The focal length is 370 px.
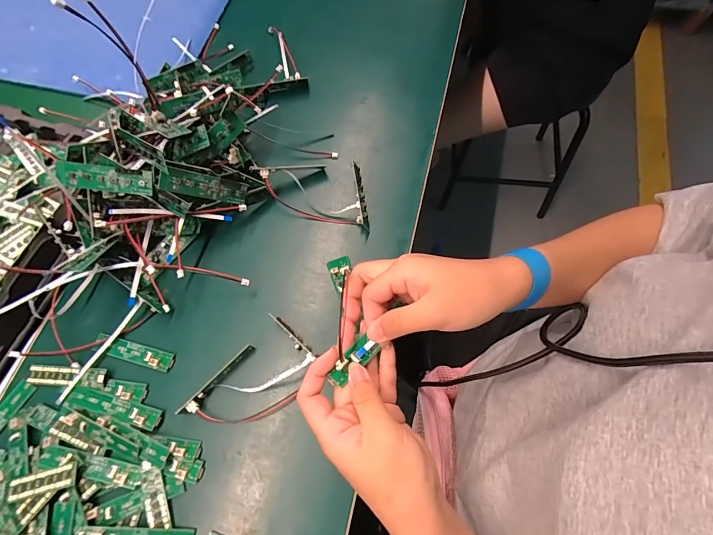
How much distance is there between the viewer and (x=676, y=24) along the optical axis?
4.648 feet

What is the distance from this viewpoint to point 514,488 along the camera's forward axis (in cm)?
27.4

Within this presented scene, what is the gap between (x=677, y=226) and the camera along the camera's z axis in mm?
293

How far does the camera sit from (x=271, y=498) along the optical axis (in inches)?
12.14

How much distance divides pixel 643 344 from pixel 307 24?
1.830 feet

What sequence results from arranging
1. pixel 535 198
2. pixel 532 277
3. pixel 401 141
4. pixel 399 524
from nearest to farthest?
pixel 399 524
pixel 532 277
pixel 401 141
pixel 535 198

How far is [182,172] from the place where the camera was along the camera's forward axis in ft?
1.133

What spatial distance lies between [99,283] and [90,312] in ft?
0.106

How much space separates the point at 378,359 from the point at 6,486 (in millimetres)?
324

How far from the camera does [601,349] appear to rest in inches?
9.44

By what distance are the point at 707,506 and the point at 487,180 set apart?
3.303 ft

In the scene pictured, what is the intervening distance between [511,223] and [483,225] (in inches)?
3.57

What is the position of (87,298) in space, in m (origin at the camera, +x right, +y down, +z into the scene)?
(-0.290, 0.034, 0.396)

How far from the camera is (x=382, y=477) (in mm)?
227

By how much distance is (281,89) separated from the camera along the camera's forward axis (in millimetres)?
474

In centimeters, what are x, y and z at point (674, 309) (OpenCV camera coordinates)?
(18.7, 2.5, 21.6)

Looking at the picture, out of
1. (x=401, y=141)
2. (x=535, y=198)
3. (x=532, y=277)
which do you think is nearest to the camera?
(x=532, y=277)

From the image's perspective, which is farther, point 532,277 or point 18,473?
point 18,473

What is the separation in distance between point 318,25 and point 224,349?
466mm

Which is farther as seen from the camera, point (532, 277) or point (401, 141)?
point (401, 141)

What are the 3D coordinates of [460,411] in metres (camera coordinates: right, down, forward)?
(0.113, 0.157, 0.399)

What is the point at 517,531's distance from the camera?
0.842ft

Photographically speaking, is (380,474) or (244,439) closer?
(380,474)
